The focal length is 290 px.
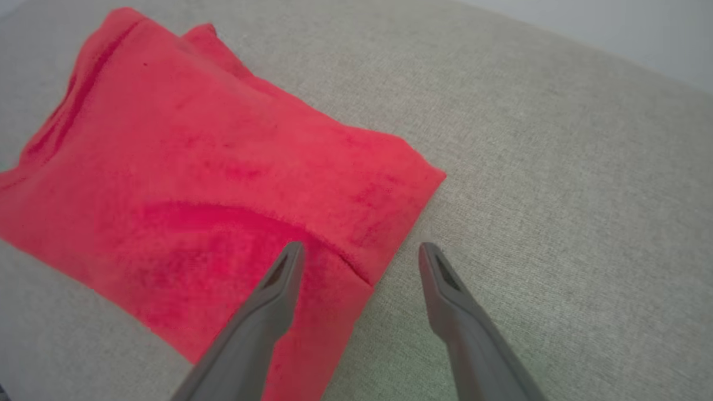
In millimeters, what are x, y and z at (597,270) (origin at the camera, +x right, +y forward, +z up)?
(129, 148, -37)

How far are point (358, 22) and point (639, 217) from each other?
25.8 cm

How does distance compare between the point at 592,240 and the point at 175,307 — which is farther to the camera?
the point at 592,240

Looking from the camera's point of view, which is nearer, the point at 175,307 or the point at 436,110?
the point at 175,307

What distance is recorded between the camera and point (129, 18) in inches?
6.58

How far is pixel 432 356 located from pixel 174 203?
0.463ft

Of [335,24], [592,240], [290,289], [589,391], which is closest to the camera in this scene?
[290,289]

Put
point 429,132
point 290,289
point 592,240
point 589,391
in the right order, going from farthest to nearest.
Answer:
point 429,132
point 592,240
point 589,391
point 290,289

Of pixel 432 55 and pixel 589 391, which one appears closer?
pixel 589 391

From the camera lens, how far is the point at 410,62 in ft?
0.773

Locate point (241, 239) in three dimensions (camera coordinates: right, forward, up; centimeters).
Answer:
(-5.1, 12.7, -1.7)

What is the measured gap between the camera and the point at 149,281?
0.125 metres

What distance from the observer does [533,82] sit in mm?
223

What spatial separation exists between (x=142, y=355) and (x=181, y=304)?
0.193 ft

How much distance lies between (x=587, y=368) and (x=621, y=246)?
0.071 metres

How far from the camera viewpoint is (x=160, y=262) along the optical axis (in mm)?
125

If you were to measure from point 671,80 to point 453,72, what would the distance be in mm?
197

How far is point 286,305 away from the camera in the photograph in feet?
0.265

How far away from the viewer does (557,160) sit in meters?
0.183

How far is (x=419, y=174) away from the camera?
149mm

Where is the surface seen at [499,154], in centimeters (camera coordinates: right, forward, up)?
(9.1, 18.6, 2.9)

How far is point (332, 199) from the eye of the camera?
0.131m
